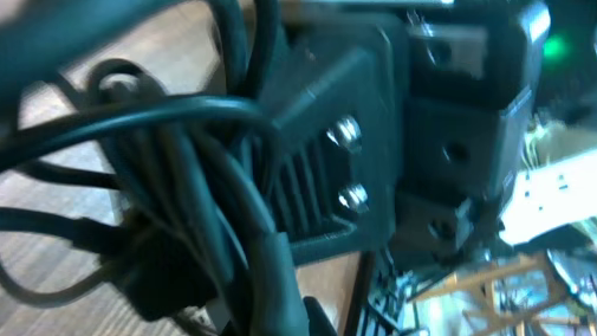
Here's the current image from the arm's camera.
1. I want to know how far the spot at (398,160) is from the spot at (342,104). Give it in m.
0.03 meters
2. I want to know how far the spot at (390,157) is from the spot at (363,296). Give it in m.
0.37 meters
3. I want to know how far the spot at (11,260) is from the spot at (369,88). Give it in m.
0.26 meters
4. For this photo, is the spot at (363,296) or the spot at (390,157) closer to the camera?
the spot at (390,157)
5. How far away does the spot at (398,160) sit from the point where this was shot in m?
0.11 meters
